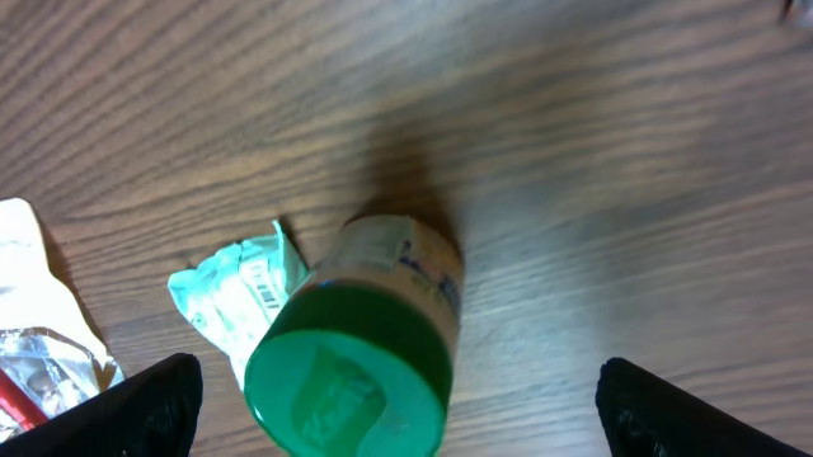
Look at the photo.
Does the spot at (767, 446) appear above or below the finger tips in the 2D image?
below
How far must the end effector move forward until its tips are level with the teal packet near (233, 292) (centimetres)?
9.7cm
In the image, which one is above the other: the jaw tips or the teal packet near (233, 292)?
the teal packet near (233, 292)
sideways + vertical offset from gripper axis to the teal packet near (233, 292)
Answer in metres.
0.084m to the left, 0.042m down
